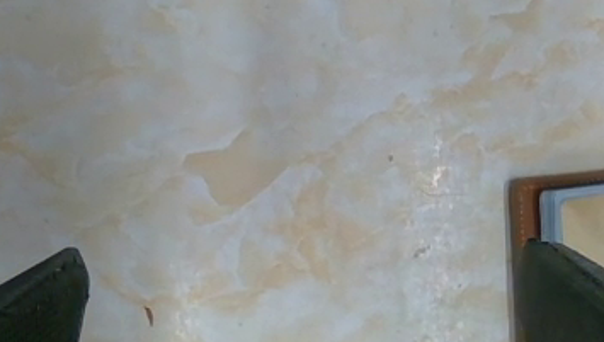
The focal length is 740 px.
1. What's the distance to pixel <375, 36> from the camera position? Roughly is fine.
32 cm
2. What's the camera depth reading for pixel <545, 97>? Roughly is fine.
34 cm
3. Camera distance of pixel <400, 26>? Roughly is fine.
32 cm
